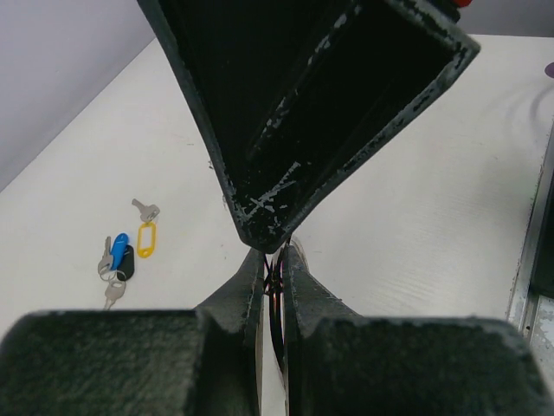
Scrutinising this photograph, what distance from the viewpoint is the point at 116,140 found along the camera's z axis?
54.1cm

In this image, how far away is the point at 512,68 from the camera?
1.348 feet

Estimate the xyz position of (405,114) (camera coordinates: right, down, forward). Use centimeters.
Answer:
(2.8, -2.1, 7.4)

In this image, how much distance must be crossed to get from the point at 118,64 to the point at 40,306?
505 millimetres

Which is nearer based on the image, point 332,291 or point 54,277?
point 332,291

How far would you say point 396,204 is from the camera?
1.156ft

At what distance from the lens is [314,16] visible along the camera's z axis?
70 millimetres

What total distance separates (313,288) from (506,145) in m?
0.362

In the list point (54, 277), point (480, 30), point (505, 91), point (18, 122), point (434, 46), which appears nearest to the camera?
point (434, 46)

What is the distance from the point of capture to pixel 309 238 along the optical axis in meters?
0.357

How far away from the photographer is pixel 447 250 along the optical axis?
31.4 centimetres

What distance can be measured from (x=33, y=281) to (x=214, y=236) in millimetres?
248

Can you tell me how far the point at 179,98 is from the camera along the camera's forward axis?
1.834 ft

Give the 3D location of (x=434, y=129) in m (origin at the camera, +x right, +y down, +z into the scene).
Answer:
(0.183, -0.095, 0.391)

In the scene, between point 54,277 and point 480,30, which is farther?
point 480,30

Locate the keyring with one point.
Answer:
(275,279)

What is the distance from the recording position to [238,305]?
82mm

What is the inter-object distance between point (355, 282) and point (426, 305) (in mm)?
64
